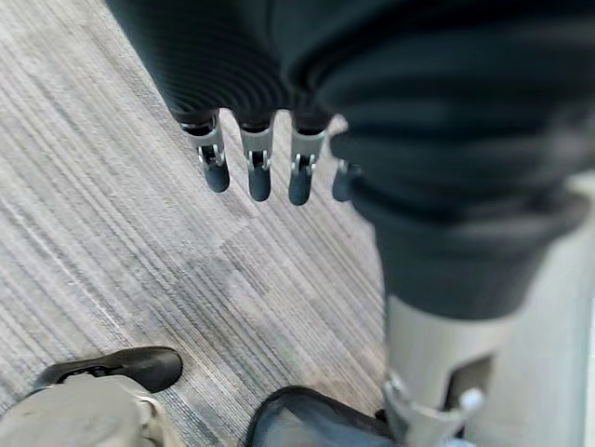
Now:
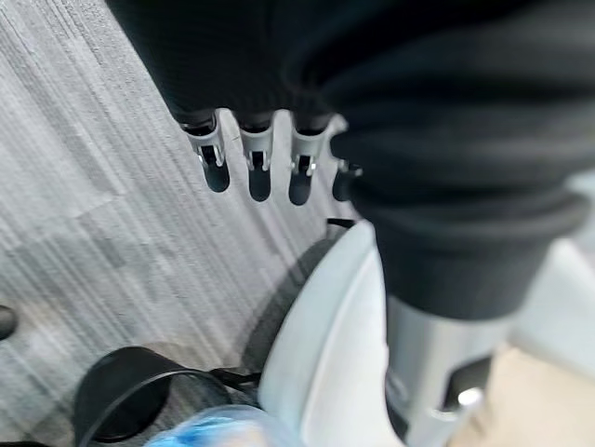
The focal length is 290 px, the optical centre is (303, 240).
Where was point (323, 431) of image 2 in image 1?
out of view
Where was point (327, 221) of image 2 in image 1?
hidden
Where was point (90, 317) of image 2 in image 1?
[246, 352]
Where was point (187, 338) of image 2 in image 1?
[344, 372]
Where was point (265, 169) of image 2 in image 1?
on the gripper
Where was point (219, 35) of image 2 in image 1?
on the gripper
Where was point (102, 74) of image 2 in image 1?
hidden
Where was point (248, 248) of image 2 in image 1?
hidden
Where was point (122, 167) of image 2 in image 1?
hidden
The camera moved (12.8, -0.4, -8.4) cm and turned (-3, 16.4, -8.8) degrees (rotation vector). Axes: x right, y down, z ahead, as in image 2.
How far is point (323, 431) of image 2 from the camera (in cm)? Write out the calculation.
Same point in image 1: out of view, so can't triangulate
Depth ≈ 43.6 cm
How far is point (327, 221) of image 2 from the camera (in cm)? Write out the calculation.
Same point in image 1: hidden, so can't triangulate
Depth ≈ 89.6 cm
